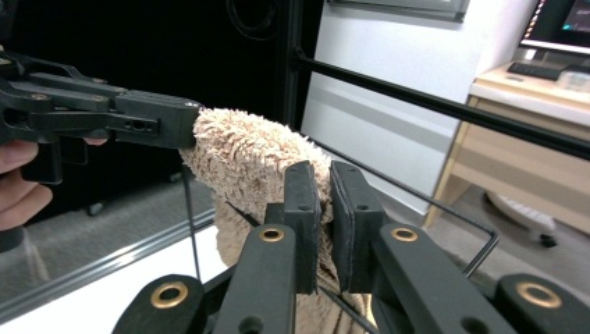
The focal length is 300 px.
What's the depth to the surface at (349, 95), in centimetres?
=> 154.3 centimetres
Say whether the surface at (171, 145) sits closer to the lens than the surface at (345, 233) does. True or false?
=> False
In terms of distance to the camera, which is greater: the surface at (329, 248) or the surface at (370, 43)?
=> The surface at (370, 43)
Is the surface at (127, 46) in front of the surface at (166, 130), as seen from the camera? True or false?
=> False
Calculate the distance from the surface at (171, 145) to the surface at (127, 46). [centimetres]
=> 113.9 centimetres
